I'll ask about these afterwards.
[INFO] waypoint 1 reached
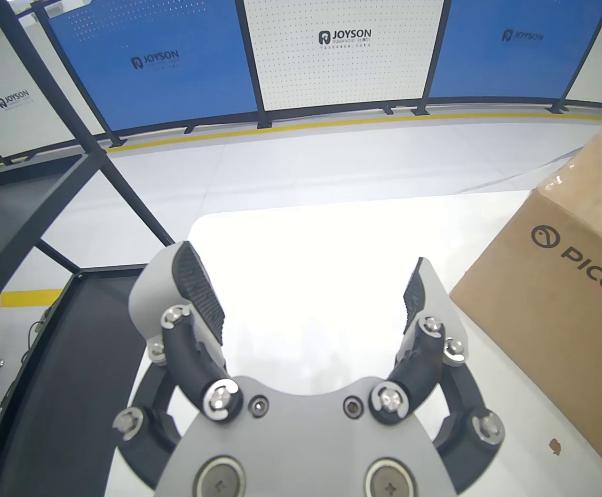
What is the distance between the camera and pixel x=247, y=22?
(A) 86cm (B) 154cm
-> B
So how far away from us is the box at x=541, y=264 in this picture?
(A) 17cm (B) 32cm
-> A
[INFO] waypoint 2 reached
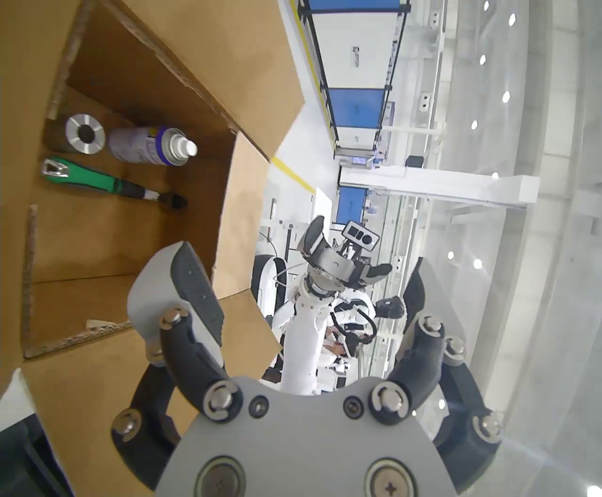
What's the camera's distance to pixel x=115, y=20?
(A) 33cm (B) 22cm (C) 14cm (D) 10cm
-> C
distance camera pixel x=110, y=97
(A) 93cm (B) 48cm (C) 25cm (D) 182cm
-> C
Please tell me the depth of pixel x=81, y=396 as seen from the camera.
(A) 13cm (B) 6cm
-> A
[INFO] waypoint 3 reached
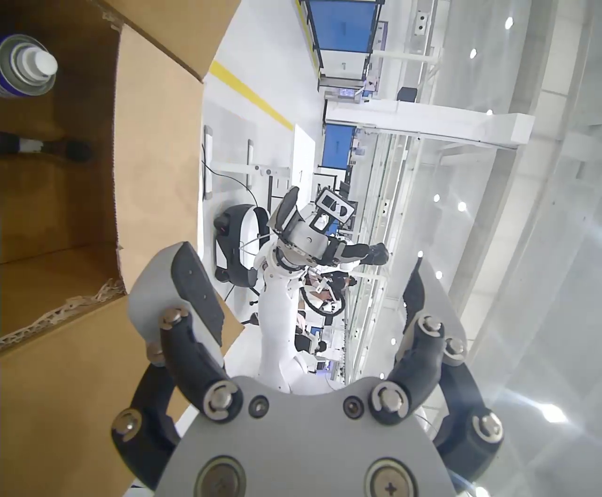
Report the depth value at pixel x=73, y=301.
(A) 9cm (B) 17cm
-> B
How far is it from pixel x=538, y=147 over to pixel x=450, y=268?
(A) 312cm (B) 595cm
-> A
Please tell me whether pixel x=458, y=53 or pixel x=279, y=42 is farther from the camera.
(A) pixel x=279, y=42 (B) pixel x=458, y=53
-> B
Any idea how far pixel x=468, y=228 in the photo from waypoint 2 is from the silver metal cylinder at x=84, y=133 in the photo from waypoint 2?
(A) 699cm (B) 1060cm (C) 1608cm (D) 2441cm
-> A
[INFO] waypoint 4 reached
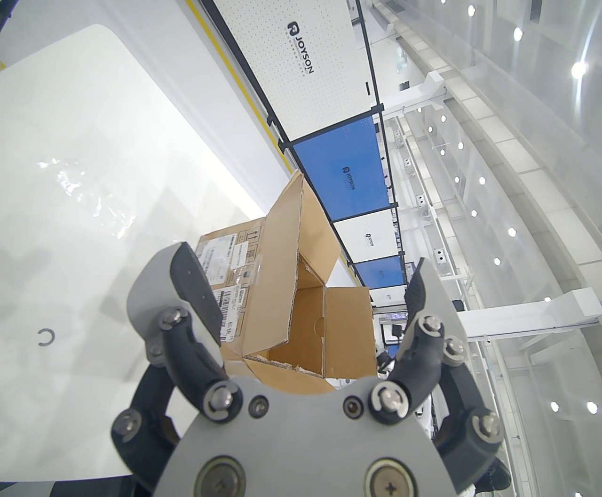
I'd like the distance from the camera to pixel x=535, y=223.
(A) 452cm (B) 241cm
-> A
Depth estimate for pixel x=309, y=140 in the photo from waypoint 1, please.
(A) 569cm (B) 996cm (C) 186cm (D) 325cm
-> C
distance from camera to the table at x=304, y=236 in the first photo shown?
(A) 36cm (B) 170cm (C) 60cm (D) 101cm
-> A
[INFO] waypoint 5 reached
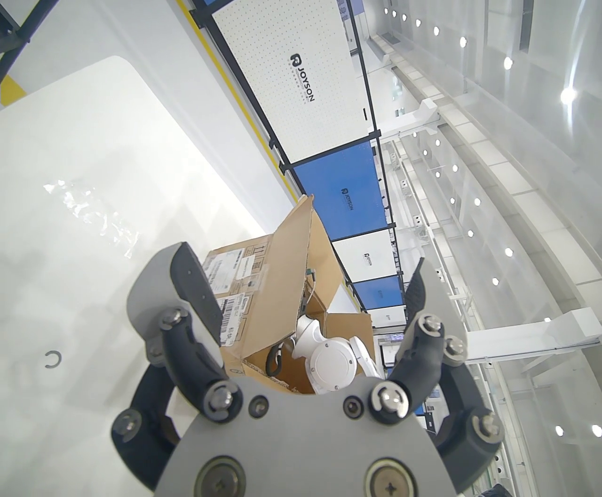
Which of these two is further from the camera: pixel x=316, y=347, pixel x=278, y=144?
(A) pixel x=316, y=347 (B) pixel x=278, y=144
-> B
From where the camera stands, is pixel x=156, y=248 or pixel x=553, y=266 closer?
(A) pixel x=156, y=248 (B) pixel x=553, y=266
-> A
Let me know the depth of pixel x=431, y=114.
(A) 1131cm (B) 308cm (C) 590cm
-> C
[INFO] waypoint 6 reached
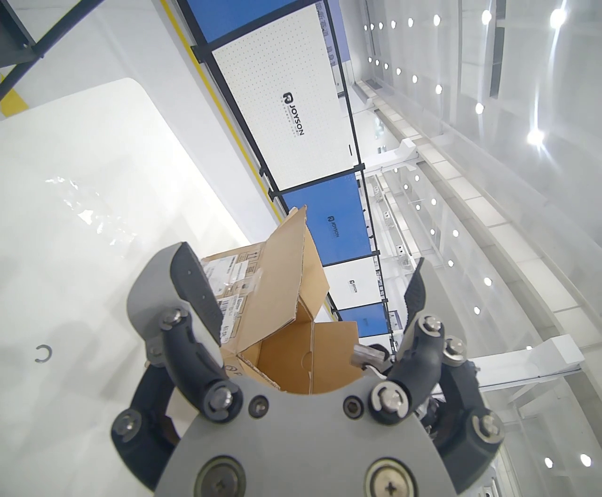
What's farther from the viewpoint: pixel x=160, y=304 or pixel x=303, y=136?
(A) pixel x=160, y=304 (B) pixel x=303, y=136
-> B
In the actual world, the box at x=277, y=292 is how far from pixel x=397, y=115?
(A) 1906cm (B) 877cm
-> B
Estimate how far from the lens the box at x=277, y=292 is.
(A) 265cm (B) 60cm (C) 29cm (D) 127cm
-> C
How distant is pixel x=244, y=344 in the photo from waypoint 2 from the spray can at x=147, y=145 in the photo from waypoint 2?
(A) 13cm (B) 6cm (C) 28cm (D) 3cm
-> C
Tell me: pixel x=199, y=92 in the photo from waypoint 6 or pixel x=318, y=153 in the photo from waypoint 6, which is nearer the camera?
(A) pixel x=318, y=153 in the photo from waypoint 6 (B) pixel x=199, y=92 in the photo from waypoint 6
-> B
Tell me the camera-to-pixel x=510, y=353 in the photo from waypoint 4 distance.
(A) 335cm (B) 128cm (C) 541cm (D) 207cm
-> C
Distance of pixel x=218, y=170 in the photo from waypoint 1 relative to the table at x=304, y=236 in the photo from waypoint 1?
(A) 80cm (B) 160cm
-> B
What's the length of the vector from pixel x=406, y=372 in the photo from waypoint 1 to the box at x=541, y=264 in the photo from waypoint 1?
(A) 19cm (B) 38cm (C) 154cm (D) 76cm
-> A
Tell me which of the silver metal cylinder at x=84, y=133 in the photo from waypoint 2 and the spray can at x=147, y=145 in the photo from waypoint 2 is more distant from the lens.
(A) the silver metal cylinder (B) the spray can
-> B
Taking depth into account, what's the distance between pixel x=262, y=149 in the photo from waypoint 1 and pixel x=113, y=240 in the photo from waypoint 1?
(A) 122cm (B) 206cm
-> A
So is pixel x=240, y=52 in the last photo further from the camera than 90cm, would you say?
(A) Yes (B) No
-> A
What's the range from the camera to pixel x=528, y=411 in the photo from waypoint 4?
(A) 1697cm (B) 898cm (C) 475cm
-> C
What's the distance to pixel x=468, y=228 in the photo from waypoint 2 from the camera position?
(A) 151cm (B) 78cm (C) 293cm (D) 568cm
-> D
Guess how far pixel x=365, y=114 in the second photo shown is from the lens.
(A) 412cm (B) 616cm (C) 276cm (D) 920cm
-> A
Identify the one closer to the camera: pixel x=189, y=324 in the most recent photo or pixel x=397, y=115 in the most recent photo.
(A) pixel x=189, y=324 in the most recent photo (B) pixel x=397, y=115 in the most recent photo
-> A
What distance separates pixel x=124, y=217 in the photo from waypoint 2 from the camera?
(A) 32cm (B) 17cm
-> A
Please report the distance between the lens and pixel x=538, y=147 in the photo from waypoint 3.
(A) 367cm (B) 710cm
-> A
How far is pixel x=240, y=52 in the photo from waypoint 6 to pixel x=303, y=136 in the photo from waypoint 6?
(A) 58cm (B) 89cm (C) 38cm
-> B
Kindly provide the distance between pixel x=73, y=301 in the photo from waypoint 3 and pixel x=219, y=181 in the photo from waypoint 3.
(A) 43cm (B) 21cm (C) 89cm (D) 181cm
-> D
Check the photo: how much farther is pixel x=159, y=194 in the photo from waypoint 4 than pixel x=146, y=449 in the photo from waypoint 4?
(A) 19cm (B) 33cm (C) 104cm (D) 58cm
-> B
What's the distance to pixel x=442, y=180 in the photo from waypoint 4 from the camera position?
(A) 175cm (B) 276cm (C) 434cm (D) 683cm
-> D
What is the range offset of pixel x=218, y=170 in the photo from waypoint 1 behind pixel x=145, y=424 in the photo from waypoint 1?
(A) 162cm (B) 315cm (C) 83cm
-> A
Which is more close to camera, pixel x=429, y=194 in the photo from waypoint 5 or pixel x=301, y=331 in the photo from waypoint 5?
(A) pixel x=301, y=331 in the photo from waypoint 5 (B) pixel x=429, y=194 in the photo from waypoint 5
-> A
